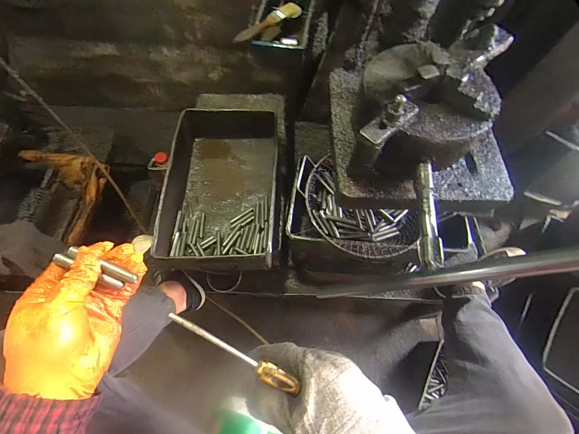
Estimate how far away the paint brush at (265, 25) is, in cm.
50.2
